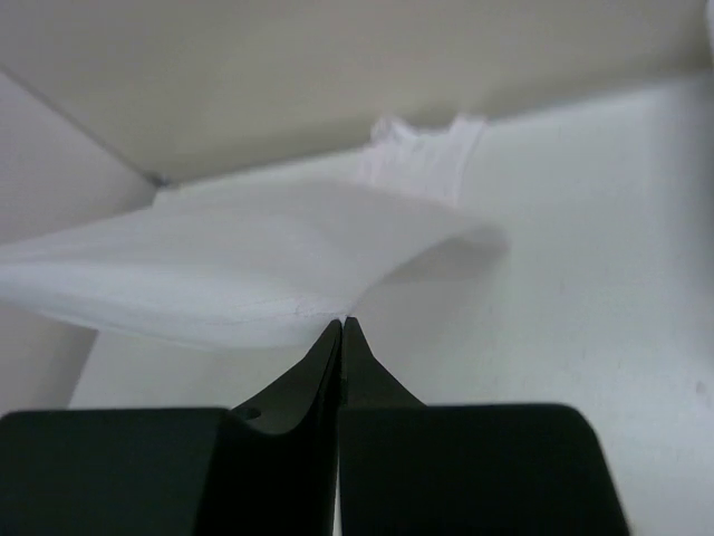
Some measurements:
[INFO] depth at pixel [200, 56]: 62.4 centimetres
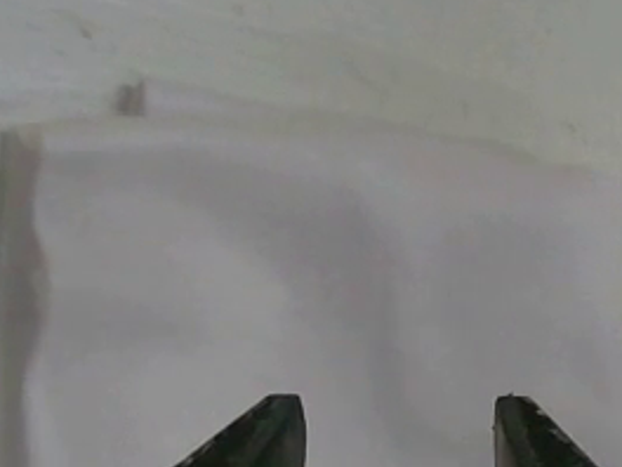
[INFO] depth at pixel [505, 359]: 28.5 centimetres
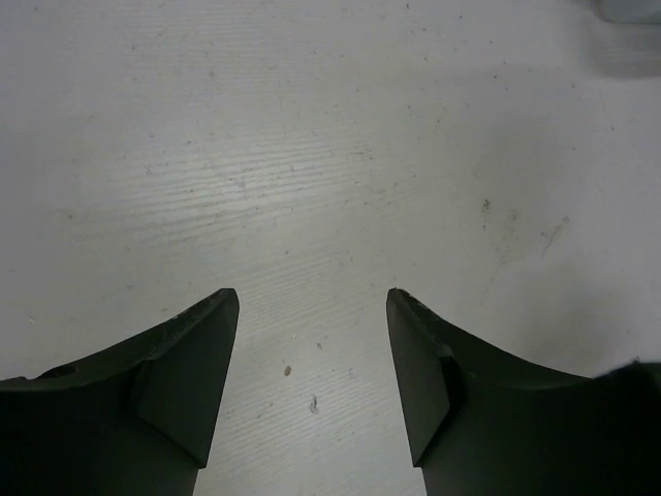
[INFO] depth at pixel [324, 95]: 25.9 centimetres
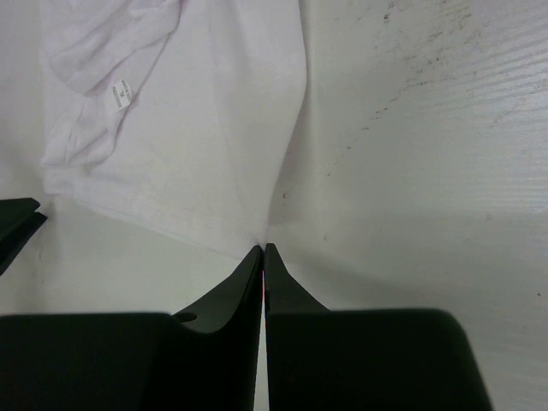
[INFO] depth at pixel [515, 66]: 12.3 centimetres
